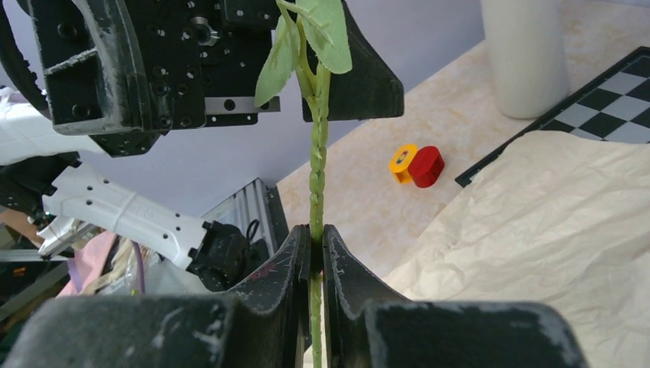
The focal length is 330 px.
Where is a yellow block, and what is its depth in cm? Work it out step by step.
Pixel: (398, 166)
Opposite edges: (398, 182), (405, 145)
Size in pixels = sqrt((405 - 398)^2 + (182 - 145)^2) = 38 px
Real size ≈ 6.5 cm
Distance from the camera = focal length * real size / size in pixels = 330 * 6.5 / 38 = 56.4 cm
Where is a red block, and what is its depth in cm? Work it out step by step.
Pixel: (427, 164)
Opposite edges: (415, 184), (437, 149)
Size in pixels = sqrt((437 - 415)^2 + (184 - 149)^2) = 41 px
Real size ≈ 6.5 cm
Distance from the camera = focal length * real size / size in pixels = 330 * 6.5 / 41 = 52.3 cm
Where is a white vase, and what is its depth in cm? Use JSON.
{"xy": [522, 24], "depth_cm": 40.7}
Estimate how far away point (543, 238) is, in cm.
35.5
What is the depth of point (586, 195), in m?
0.353
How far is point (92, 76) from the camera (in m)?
0.132
